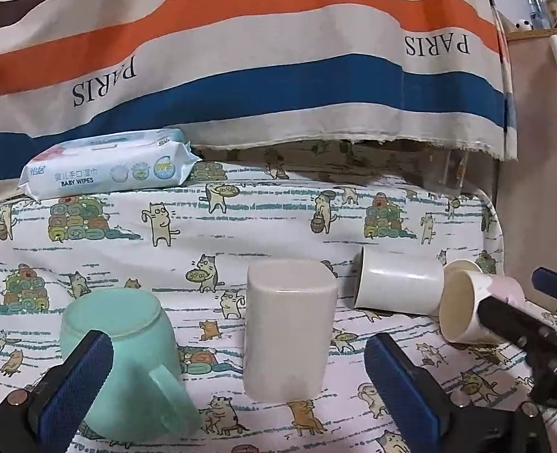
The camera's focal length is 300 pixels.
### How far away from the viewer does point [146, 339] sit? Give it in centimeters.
15.8 cm or so.

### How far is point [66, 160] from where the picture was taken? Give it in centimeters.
Approximately 26.7 cm.

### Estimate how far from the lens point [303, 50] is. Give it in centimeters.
I'd estimate 34.8 cm.

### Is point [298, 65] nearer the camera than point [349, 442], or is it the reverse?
Point [349, 442] is closer.

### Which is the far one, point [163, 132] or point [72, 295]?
Point [163, 132] is more distant.

